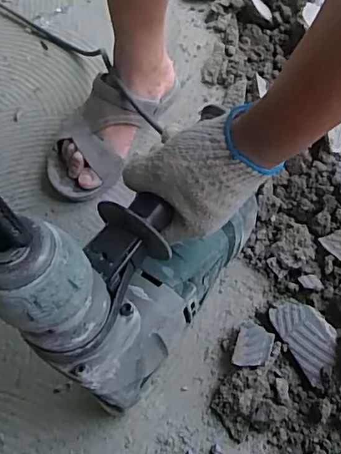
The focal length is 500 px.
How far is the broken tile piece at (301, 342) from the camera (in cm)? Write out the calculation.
Edges: (270, 308), (320, 383)
Actual span ≈ 10.8 cm
Span in the image = √((320 − 270)² + (383 − 308)²) = 90 px
Distance from the camera = focal length × actual span / span in the image = 500 × 10.8 / 90 = 60.0 cm
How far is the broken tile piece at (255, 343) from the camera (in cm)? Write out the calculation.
Edges: (252, 321), (240, 366)
Actual span ≈ 5.5 cm
Span in the image = √((252 − 240)² + (366 − 321)²) = 47 px
Distance from the camera = focal length × actual span / span in the image = 500 × 5.5 / 47 = 58.5 cm
